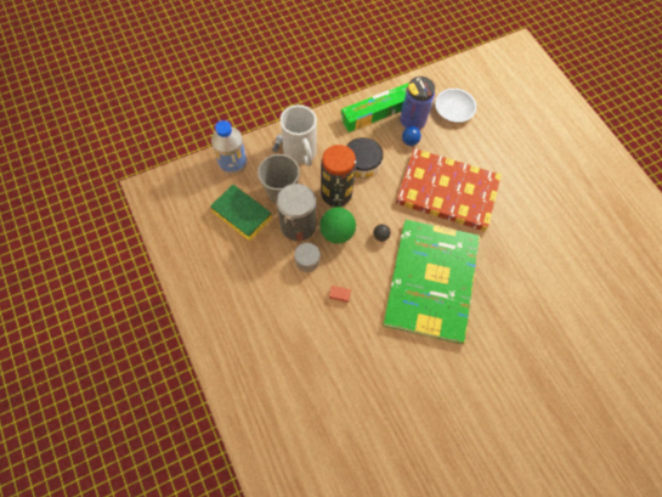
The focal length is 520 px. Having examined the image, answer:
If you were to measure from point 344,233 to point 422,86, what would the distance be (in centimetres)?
35.5

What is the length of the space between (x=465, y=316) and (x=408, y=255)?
0.530 feet

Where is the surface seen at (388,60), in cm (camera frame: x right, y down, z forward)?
(24.9, -81.6, 226.2)

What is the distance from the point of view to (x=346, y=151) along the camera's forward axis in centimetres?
98.4

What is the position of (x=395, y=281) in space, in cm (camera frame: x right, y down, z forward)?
(12.6, 6.4, 100.8)

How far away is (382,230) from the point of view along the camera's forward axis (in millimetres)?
1032

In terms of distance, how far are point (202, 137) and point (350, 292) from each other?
1.316 metres

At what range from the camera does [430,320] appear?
3.209ft

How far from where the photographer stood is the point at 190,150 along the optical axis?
2054 mm

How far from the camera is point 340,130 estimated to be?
1171mm

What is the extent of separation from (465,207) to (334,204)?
272mm

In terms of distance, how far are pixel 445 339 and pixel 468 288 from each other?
0.111 meters

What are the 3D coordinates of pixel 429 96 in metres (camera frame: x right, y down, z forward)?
(0.204, -0.313, 1.074)

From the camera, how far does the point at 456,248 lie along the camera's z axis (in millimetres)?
1040

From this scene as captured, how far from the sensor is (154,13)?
2.337m

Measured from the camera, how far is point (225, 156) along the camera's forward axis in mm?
1050

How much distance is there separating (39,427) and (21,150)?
1060mm

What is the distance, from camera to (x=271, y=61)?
224.4 cm
